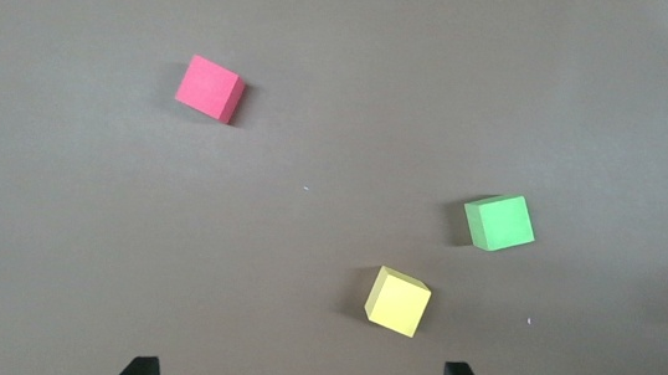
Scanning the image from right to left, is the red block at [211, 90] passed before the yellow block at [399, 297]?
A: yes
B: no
B: no
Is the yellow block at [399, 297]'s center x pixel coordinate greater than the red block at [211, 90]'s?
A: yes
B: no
A: yes
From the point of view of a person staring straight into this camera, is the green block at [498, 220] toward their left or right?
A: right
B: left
B: left
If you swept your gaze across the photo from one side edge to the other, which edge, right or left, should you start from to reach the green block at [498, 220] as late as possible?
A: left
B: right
A: left
